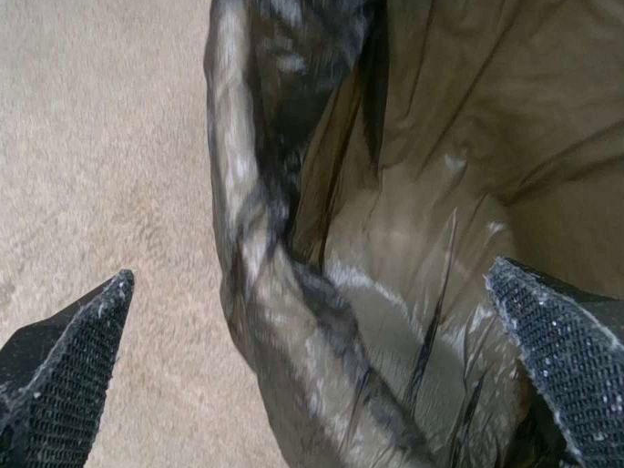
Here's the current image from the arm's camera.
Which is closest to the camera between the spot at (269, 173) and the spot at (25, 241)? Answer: the spot at (269, 173)
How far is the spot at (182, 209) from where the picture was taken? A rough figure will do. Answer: 41 centimetres
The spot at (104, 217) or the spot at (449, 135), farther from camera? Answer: the spot at (104, 217)
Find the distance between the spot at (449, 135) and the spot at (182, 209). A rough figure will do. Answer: 23 centimetres
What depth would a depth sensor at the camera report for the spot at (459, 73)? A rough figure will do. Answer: 30 centimetres
